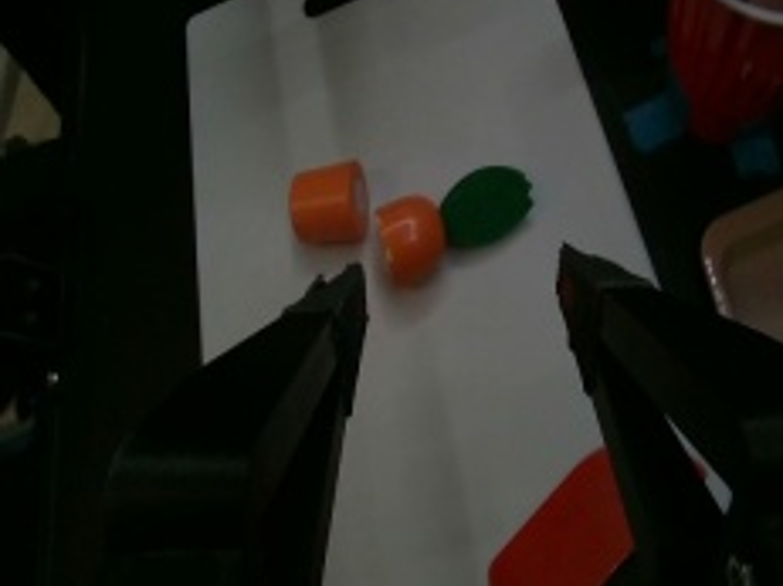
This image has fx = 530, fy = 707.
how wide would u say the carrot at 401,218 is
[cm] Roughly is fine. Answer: 4
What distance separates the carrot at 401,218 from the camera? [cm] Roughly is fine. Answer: 30
